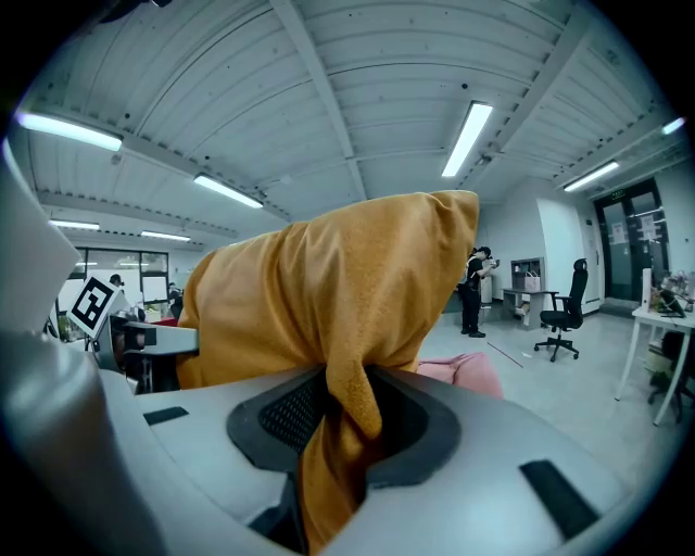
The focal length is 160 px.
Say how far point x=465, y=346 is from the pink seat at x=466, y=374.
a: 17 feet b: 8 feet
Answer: b
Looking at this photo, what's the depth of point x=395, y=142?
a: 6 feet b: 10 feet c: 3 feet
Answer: a
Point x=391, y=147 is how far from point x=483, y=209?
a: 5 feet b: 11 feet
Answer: b
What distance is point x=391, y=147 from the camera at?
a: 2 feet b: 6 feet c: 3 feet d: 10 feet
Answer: b
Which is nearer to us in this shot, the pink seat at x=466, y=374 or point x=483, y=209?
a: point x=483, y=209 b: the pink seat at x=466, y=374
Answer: b
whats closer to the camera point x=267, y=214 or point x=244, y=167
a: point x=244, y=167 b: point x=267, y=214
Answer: a
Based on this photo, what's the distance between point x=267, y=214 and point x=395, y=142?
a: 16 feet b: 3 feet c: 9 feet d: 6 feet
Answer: c
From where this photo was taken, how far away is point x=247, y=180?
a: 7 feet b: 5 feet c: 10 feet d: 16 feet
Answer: a
